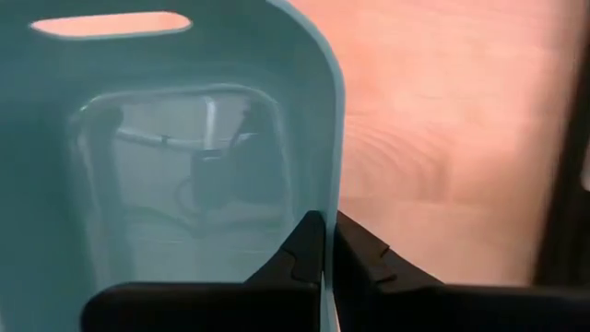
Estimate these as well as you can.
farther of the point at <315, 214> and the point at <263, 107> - the point at <263, 107>
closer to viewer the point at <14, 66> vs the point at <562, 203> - the point at <14, 66>
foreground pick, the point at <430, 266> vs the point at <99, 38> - the point at <99, 38>
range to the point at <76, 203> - 164 mm
